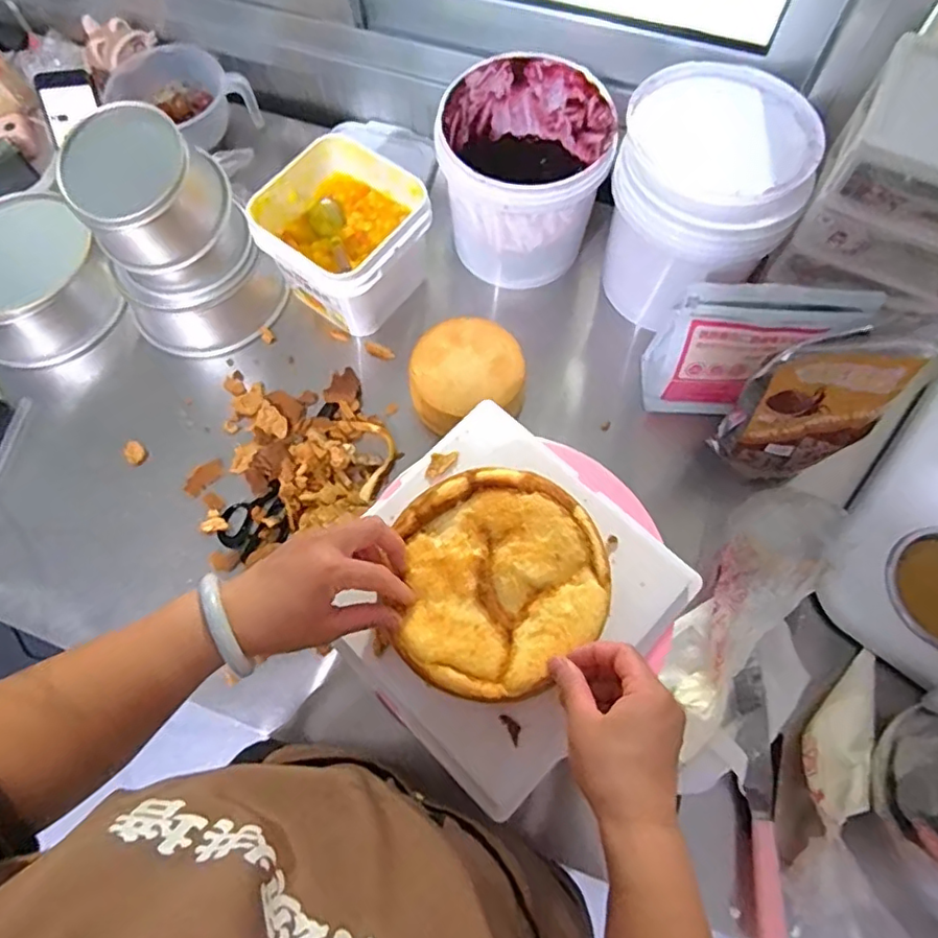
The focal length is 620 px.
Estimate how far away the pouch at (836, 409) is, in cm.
62.2
